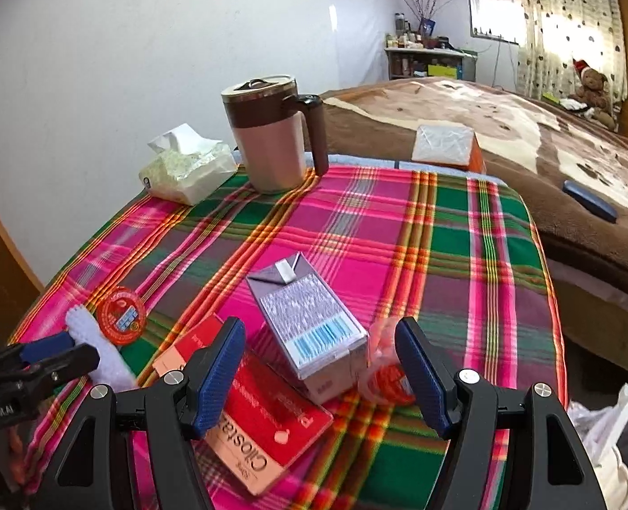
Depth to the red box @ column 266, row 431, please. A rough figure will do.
It's roughly 5 in from the lens.
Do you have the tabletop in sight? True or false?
true
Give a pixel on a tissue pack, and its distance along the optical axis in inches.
column 188, row 169, 12 in
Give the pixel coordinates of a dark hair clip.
I don't see any dark hair clip in this image.
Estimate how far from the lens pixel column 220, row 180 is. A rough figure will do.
The camera is 14 in from pixel column 220, row 180.
